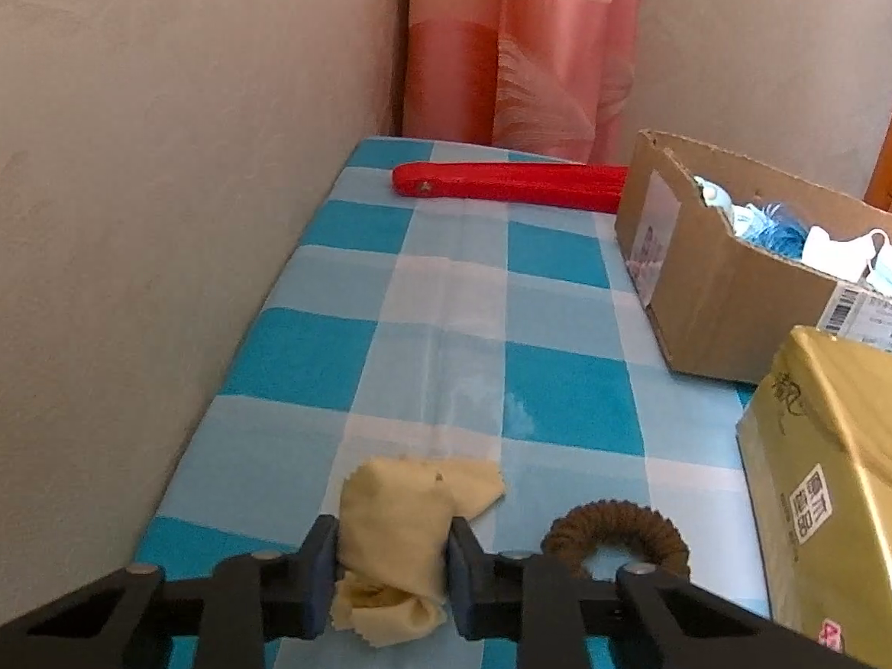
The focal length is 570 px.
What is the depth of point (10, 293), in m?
0.095
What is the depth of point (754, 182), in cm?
27.3
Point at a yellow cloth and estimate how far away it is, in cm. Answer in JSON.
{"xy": [399, 538], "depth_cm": 12.9}
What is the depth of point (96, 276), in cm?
12.6
